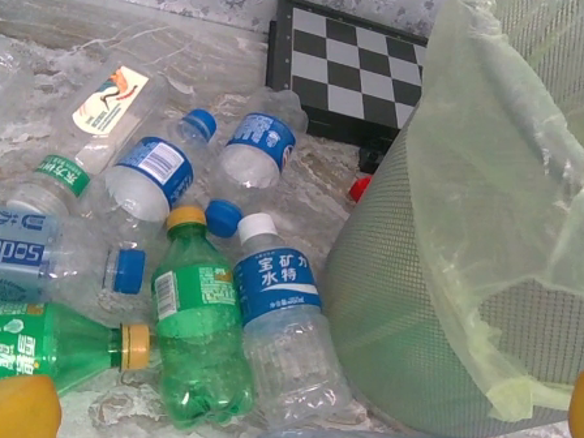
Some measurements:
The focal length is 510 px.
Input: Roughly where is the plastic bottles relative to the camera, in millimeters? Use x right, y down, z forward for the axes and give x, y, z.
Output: -72, 53, 348
